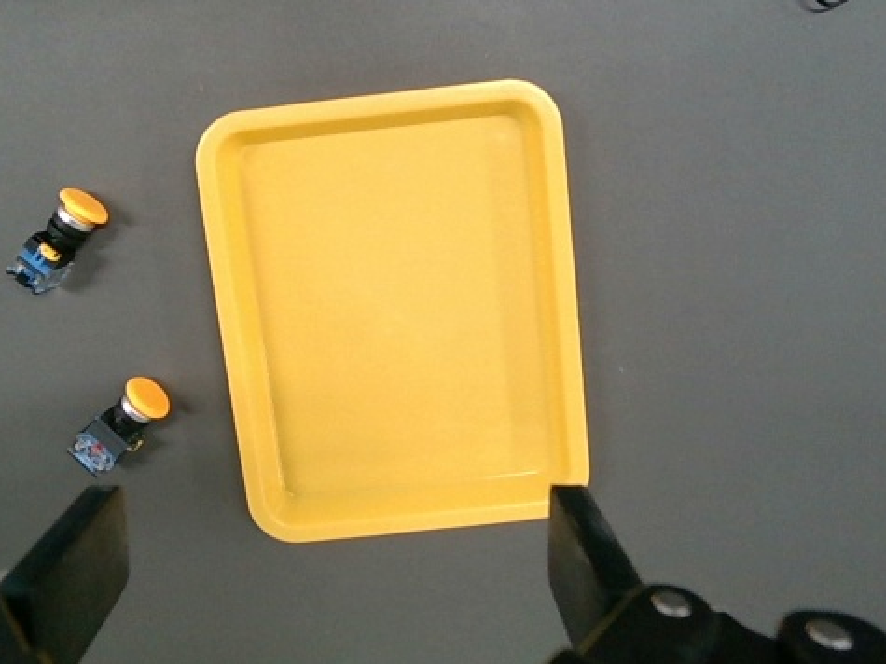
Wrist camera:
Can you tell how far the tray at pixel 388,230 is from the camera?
The depth is 55.4 centimetres.

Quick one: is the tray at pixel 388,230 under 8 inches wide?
no

